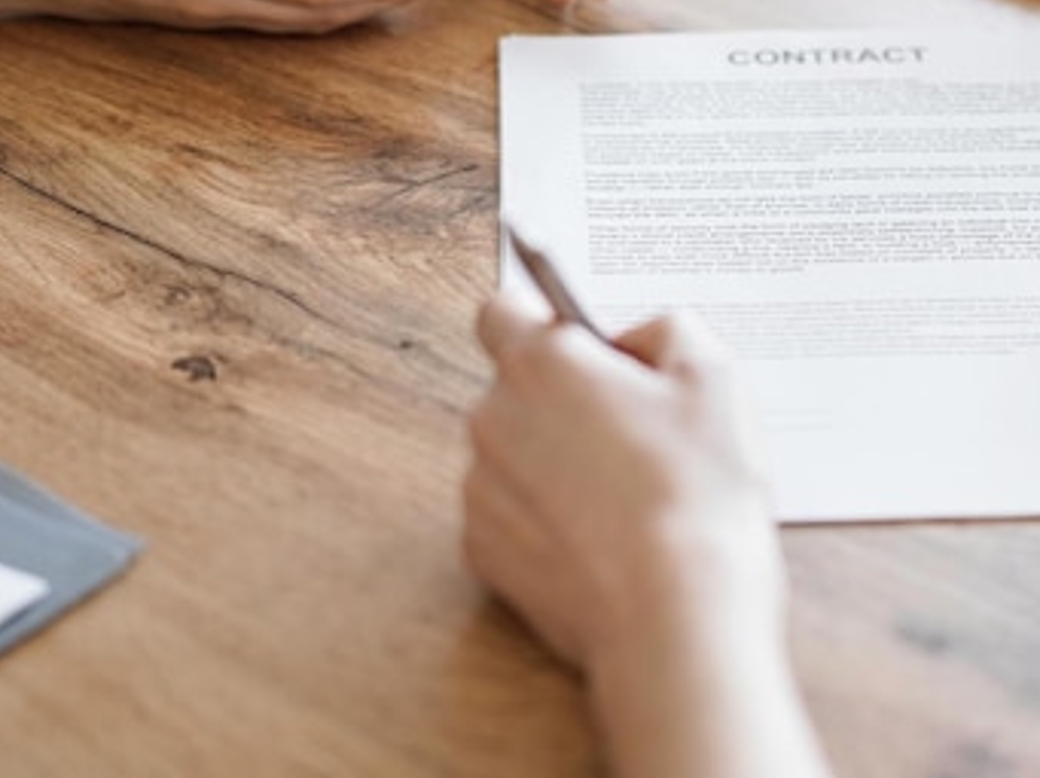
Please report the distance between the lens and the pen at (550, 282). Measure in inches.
37.2 in.
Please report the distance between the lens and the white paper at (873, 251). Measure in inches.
41.5 in.
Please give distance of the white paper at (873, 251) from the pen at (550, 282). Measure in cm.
14.6 cm.
